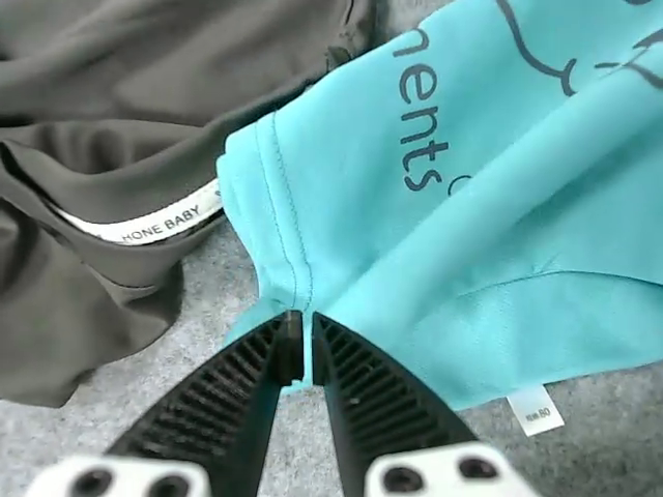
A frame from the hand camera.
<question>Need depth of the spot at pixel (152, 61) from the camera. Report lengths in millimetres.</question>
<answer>The spot at pixel (152, 61) sits about 188mm away.</answer>
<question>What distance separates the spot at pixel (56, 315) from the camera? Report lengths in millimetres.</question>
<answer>205mm.</answer>
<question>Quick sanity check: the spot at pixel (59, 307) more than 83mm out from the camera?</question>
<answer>yep</answer>
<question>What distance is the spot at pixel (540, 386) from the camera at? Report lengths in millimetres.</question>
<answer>Depth: 177mm.</answer>
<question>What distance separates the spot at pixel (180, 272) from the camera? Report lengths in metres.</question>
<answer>It's roughly 0.199m from the lens.</answer>
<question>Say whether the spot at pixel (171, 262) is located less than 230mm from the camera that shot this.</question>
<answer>yep</answer>
